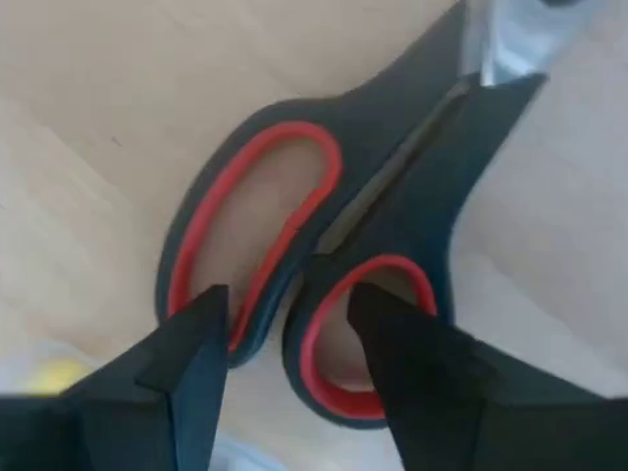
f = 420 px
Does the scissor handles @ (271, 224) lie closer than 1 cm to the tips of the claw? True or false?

false

